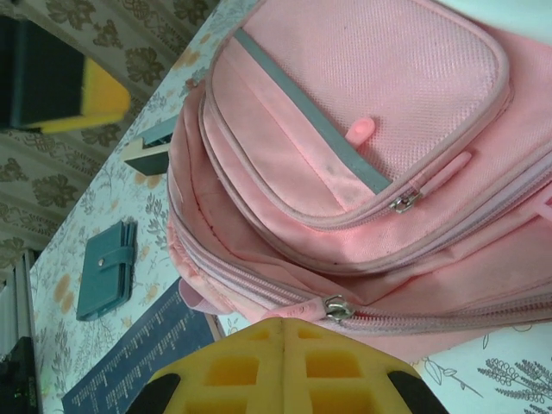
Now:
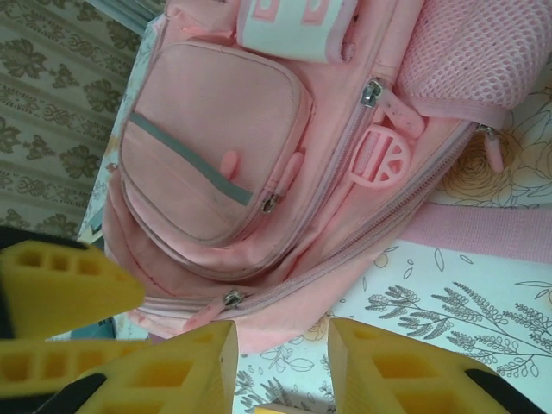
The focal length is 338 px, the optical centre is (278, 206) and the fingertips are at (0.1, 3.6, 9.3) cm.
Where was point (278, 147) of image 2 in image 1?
[450, 137]
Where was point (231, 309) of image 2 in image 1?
[332, 321]
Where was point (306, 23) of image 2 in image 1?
out of view
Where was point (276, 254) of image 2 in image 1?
[388, 263]
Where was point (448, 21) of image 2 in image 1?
out of view
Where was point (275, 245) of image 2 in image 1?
[391, 252]
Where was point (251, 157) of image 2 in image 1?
[397, 135]
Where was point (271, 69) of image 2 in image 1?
[469, 34]
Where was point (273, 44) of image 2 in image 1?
[491, 5]
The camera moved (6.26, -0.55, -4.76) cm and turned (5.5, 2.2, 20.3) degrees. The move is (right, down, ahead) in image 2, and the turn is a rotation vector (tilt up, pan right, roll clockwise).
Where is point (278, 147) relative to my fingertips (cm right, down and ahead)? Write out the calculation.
In image 1: (450, 137)
Lens distortion: small
Corrected for the turn = (450, 137) rotated by (-5.5, -2.2, -20.3) degrees = (403, 120)
Disparity in x = 403 - 278 = 125 px
Pixels from centre = 403 - 278 = 125 px
Depth = (focal length × move right - pixels from centre × move ahead) / disparity = (338 × 6.26 - 125 × (-4.76)) / 125 = (2115.88 - (-595)) / 125 = 2710.88 / 125 = 21.7 cm
Right of the camera = (x - centre x) × depth / focal length = (278 - 278) × 21.7 / 338 = 0.0 cm
Down from the camera = (y - centre y) × depth / focal length = (147 - 206) × 21.7 / 338 = -3.8 cm
From the fingertips = (right, down, depth) - fingertips = (0.0, -3.8, 21.7) - (0.1, 3.6, 9.3) = (-0.1, -7.4, 12.4) cm
Between the fingers? no
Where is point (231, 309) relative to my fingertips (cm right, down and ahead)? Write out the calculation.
In image 1: (332, 321)
Lens distortion: small
Corrected for the turn = (332, 321) rotated by (-5.5, -2.2, -20.3) degrees = (364, 332)
Disparity in x = 364 - 231 = 133 px
Pixels from centre = 364 - 278 = 86 px
Depth = (focal length × move right - pixels from centre × move ahead) / disparity = (338 × 6.26 - 86 × (-4.76)) / 133 = (2115.88 - (-409.36)) / 133 = 2525.24 / 133 = 19.0 cm
Right of the camera = (x - centre x) × depth / focal length = (231 - 278) × 19.0 / 338 = -2.6 cm
Down from the camera = (y - centre y) × depth / focal length = (309 - 206) × 19.0 / 338 = 5.8 cm
From the fingertips = (right, down, depth) - fingertips = (-2.6, 5.8, 19.0) - (0.1, 3.6, 9.3) = (-2.7, 2.2, 9.7) cm
Between the fingers? no
